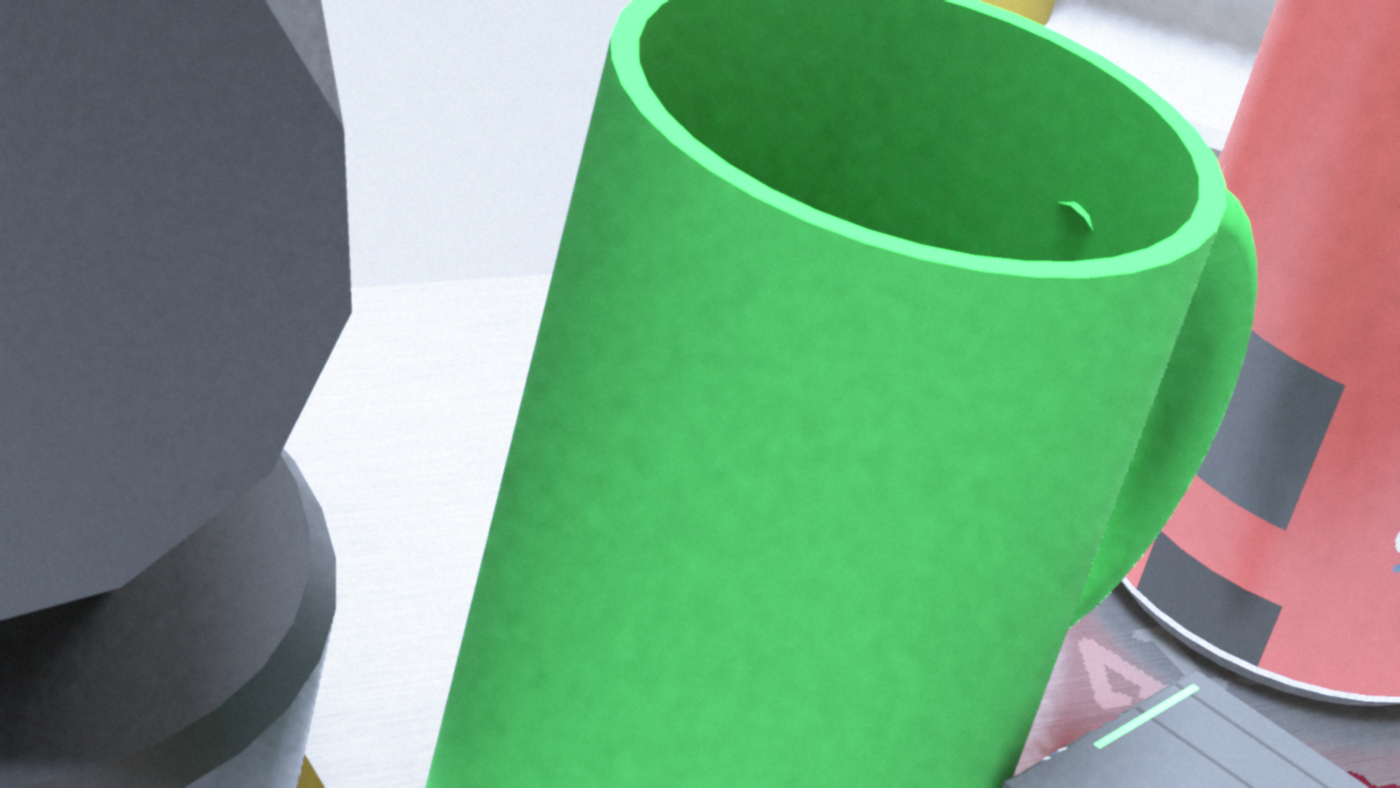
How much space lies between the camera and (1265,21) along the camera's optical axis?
6.432 ft

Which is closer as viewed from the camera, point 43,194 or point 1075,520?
point 43,194

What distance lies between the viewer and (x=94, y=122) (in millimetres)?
282

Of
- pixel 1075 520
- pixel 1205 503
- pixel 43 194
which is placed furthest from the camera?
pixel 1205 503

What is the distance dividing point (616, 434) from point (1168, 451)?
99 millimetres

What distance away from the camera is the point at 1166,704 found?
1.244ft

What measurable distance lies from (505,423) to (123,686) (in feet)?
0.45

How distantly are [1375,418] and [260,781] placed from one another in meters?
0.17

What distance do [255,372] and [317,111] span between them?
29 millimetres

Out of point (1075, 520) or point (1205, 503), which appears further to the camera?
point (1205, 503)

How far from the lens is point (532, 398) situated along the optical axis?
0.35m

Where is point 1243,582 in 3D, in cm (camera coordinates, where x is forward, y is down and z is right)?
(44.7, 2.7, 7.9)

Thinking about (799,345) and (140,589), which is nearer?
(799,345)

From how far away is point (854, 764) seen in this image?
1.128 ft

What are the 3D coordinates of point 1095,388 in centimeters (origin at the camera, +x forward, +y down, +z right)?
(32.5, -0.1, 4.2)

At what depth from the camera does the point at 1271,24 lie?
43.6cm

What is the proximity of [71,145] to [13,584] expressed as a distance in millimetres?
51

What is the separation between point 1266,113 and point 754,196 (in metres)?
0.14

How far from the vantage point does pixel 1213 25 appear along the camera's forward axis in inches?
76.13

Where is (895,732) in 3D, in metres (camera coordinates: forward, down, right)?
(0.343, 0.038, 0.022)

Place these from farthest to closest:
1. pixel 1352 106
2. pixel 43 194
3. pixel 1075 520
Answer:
1. pixel 1352 106
2. pixel 1075 520
3. pixel 43 194

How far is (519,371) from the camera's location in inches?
18.96

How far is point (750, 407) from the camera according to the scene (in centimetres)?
32.1
